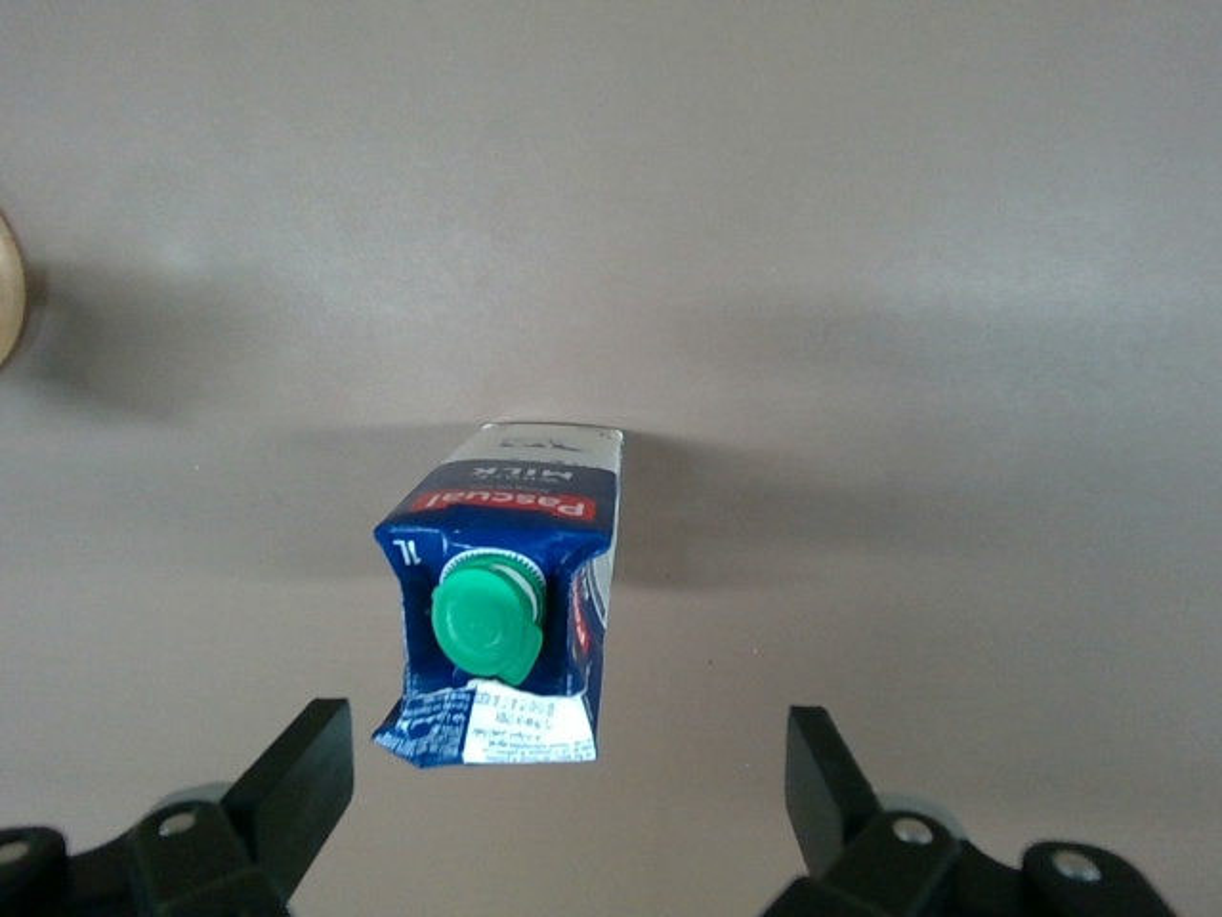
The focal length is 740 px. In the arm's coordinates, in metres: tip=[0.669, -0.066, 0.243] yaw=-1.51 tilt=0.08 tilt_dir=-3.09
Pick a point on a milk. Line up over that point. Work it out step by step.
Milk: at (503, 602)
Where the gripper would land: (580, 657)
Offset right in the image ≈ -0.020 m
Offset up in the image ≈ 0.018 m
Image right, in the arm's axes = (cos(yaw), sin(yaw)) = (cos(-1.51), sin(-1.51)) = (0.061, -0.998)
Image up, in the arm's axes = (-sin(yaw), cos(yaw)) = (0.998, 0.061)
Move = offset right · image right + offset up · image up = -0.020 · (0.061, -0.998) + 0.018 · (0.998, 0.061) = (0.017, 0.021) m
Target = tip + move = (0.669, -0.066) + (0.017, 0.021) = (0.686, -0.045) m
Length of the move = √(0.017² + 0.021²) = 0.027 m
Lined up before moving (within 0.02 m)? 0.027 ≥ 0.02, so no
